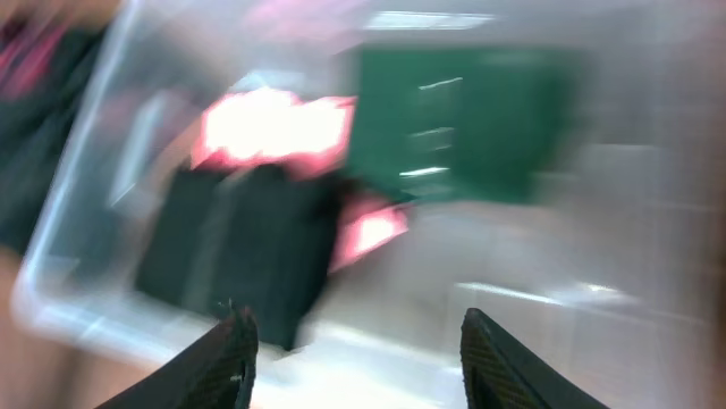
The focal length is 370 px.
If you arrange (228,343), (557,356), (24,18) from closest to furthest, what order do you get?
(228,343)
(557,356)
(24,18)

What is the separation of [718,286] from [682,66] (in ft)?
0.592

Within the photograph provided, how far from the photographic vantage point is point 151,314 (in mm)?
272

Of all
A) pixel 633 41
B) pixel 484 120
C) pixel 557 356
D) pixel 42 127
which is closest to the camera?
pixel 484 120

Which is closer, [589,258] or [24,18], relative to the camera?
[589,258]

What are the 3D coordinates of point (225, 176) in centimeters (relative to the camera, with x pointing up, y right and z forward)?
(2.0, -10.4, 28.5)

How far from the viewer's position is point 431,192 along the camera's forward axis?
10.07 inches

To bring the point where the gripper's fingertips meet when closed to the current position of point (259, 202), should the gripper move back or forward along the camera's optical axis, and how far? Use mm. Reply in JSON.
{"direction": "forward", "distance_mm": 171}

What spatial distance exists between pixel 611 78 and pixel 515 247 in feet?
0.562

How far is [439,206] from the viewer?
321 millimetres

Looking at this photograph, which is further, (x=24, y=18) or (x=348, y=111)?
(x=24, y=18)

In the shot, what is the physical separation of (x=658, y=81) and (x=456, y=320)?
264 millimetres

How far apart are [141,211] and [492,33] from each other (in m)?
0.306

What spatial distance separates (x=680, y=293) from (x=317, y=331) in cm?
28.5

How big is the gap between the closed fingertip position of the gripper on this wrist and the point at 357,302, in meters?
0.234

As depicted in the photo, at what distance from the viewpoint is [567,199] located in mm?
303

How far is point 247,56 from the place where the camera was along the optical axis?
0.367 m

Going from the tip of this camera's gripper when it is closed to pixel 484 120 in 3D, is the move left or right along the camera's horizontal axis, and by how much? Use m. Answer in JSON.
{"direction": "right", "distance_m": 0.085}

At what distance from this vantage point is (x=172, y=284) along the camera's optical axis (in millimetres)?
265

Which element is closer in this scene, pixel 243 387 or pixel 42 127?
pixel 243 387

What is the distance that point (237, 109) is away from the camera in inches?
13.65

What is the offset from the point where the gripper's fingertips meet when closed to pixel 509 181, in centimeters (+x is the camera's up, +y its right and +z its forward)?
(4.9, 9.9, 14.7)

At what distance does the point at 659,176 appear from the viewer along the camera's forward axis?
29.1cm

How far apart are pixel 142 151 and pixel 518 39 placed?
0.984ft

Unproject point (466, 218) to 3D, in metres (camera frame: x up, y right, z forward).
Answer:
(-0.013, 0.091, 0.314)

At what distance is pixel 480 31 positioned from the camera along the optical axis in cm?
25.6

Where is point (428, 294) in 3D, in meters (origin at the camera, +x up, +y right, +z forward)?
(-0.077, 0.058, 0.310)
